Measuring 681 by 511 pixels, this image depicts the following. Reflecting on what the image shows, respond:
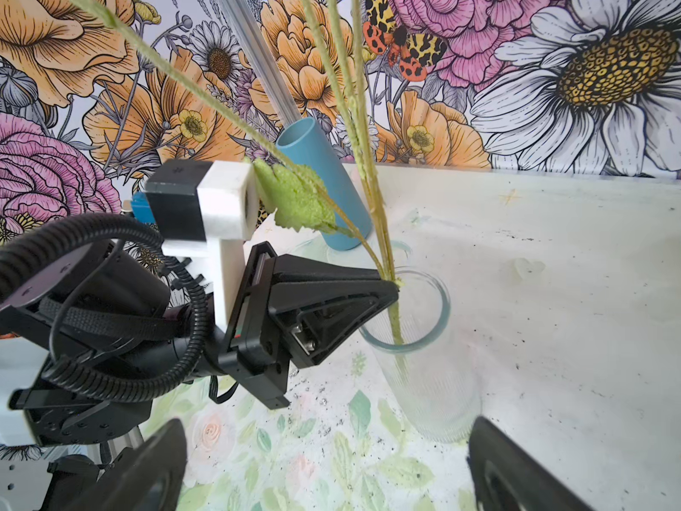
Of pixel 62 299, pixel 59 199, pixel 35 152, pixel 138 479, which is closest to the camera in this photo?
pixel 138 479

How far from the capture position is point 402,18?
470 mm

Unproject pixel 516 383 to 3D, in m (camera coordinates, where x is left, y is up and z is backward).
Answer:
(-0.194, -0.133, -0.322)

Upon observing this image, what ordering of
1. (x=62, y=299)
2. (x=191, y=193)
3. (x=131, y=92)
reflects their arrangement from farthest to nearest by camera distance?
1. (x=131, y=92)
2. (x=62, y=299)
3. (x=191, y=193)

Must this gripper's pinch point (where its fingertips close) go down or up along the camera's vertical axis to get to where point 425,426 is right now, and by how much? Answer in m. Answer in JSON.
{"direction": "down", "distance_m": 0.112}

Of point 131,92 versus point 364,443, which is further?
point 131,92

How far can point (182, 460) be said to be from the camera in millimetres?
87

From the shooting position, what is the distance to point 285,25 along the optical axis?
0.600 meters

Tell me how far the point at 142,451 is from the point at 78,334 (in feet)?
0.433

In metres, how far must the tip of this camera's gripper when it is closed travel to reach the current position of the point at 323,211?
0.108

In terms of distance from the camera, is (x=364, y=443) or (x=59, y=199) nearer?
(x=364, y=443)

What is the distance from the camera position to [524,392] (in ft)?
1.031

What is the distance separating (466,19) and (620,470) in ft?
1.694

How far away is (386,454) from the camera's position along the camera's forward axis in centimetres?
32.6

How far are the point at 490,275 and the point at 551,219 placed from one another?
11.9cm

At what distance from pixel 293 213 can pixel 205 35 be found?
2.098 ft

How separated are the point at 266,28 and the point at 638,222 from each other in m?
0.730

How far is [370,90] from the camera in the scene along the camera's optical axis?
1.955 ft

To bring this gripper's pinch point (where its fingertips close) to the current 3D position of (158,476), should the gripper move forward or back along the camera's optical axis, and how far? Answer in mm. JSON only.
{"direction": "back", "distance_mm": 19}

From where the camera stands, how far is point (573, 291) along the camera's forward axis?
1.174 ft

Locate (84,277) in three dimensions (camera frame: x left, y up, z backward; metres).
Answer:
(0.145, -0.012, -0.154)

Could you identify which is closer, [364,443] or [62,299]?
[62,299]

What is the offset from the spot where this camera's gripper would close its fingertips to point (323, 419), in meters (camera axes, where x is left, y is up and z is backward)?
(0.020, -0.152, -0.284)

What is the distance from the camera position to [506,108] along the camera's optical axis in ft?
1.555

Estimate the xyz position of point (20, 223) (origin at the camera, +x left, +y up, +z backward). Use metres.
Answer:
(0.547, 0.051, -0.461)

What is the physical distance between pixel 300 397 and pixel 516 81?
1.750ft

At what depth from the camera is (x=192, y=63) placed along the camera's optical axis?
58.9cm
